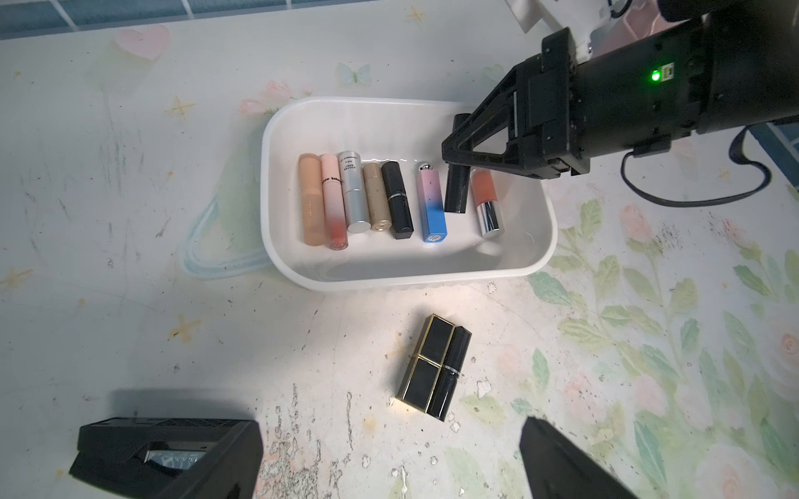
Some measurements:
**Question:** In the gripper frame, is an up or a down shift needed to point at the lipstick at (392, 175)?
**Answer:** up

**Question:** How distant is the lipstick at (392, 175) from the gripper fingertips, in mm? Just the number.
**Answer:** 235

